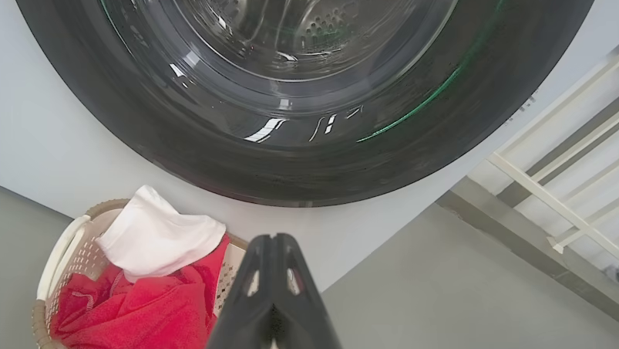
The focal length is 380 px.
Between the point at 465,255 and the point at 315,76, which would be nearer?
the point at 315,76

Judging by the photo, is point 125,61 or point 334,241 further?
point 334,241

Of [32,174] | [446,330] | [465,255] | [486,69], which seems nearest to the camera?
[486,69]

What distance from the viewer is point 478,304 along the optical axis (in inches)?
43.70

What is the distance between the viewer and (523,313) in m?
1.232

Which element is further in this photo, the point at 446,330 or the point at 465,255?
the point at 465,255

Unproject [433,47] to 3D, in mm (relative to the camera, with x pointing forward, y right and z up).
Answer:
(363, 117, 119)

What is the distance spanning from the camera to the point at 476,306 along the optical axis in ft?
3.604

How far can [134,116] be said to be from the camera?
0.371 metres

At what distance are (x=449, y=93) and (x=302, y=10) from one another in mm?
173

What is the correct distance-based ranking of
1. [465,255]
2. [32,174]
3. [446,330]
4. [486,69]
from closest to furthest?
1. [486,69]
2. [32,174]
3. [446,330]
4. [465,255]

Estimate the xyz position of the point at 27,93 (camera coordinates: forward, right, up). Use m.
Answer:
(0.401, -0.326, 0.095)

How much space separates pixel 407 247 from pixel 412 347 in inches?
13.01

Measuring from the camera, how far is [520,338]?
110.9 centimetres

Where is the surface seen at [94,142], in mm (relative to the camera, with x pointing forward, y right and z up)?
(440, -265, 40)

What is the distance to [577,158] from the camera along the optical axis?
5.181ft

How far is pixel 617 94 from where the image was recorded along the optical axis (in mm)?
1413

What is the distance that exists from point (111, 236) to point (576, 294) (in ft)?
6.046

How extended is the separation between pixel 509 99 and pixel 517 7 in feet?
0.256

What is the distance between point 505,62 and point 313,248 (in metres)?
0.332

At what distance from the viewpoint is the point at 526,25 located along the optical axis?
0.321 meters

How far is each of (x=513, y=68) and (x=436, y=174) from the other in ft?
0.526

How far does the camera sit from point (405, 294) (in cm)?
93.5
